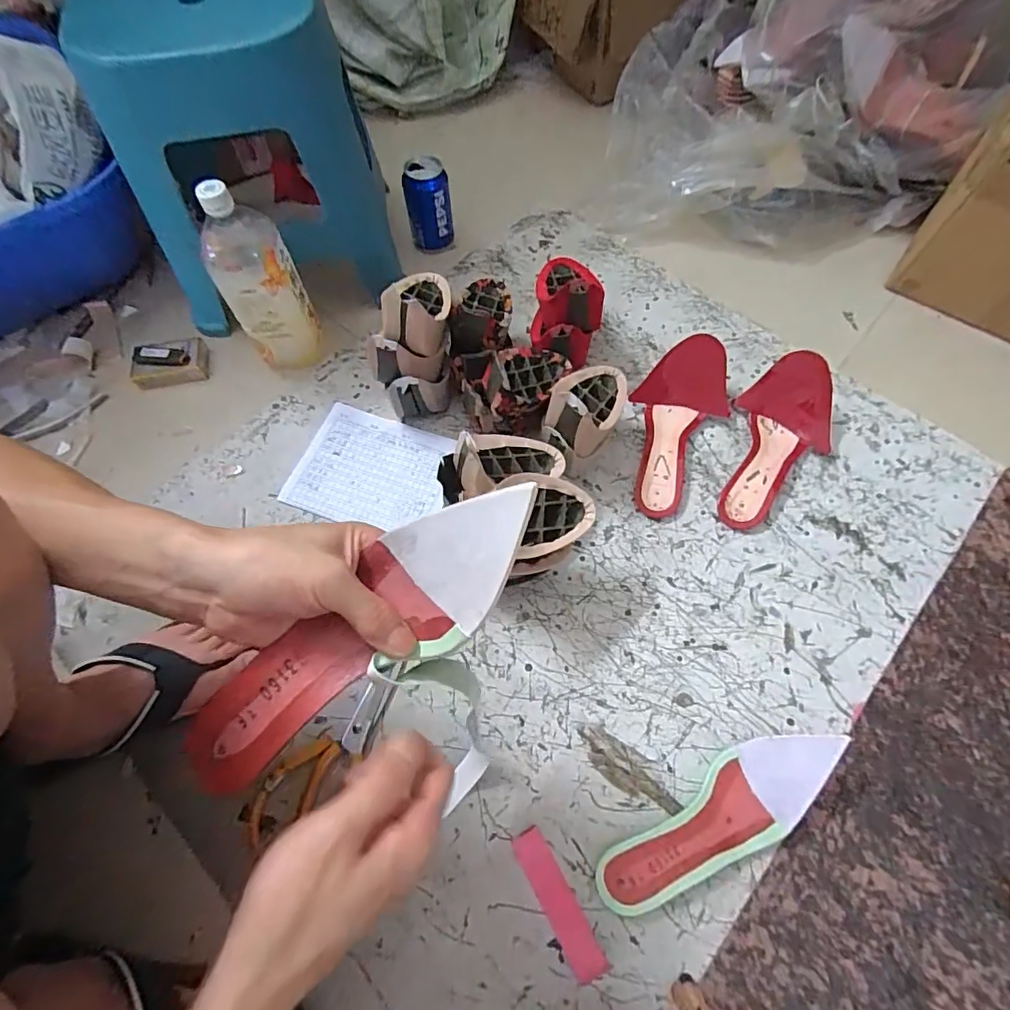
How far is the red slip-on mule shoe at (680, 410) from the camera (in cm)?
62.8
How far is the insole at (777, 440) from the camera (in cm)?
61.6
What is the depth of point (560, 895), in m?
0.448
